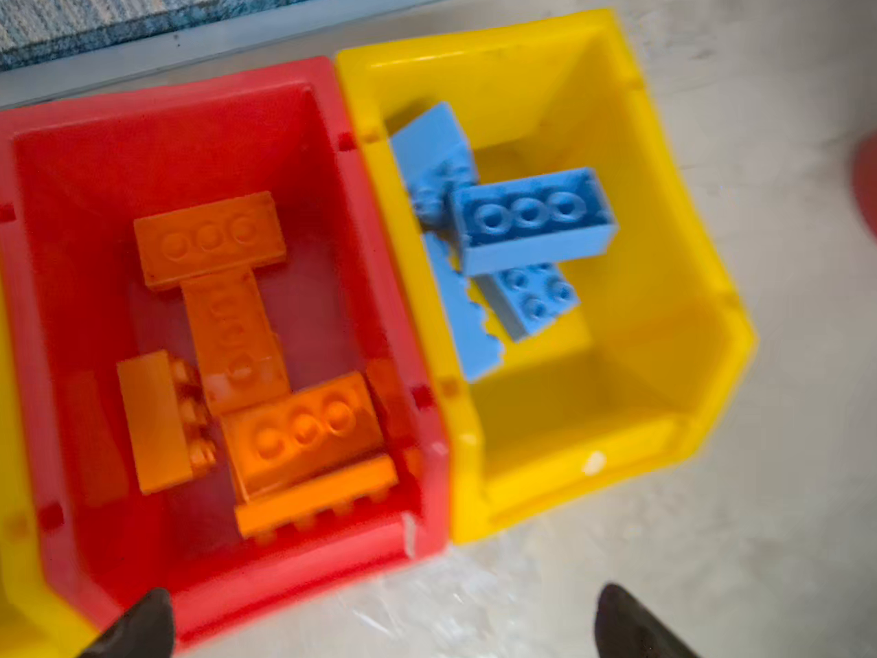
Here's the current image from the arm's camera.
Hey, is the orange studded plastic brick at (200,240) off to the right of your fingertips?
no
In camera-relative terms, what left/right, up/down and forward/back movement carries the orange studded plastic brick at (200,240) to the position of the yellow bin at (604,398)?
19.7 cm to the right, 7.1 cm down, 2.2 cm forward
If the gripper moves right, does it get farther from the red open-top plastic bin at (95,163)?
yes
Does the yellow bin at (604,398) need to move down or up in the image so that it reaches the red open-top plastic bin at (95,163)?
up
